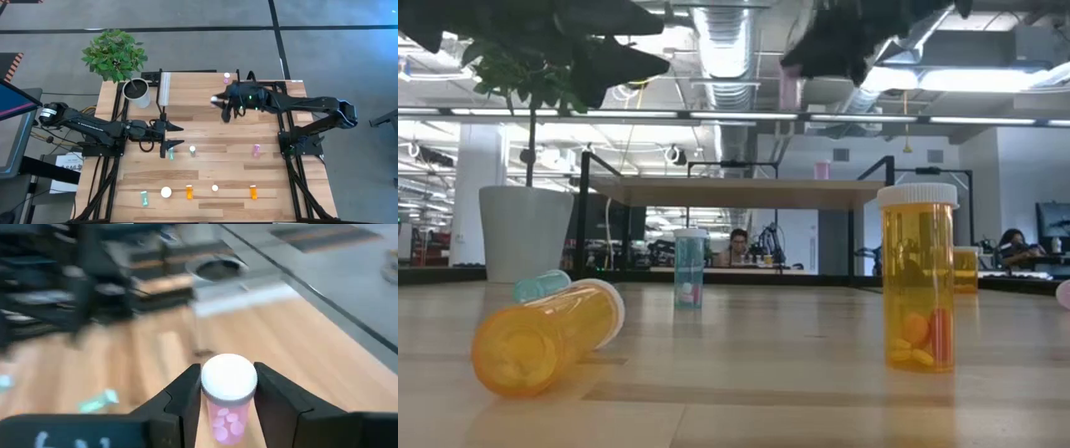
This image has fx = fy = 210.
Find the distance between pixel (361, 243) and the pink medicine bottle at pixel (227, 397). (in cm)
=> 375 centimetres
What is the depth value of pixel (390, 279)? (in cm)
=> 211 centimetres
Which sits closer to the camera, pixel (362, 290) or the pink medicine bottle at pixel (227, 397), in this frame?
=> the pink medicine bottle at pixel (227, 397)
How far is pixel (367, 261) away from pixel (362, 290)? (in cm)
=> 71 centimetres
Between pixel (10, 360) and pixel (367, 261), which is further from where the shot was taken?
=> pixel (367, 261)
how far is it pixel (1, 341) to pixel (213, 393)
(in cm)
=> 22 centimetres
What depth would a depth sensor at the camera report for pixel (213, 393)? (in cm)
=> 9 centimetres
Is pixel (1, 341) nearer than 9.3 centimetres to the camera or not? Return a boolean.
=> false
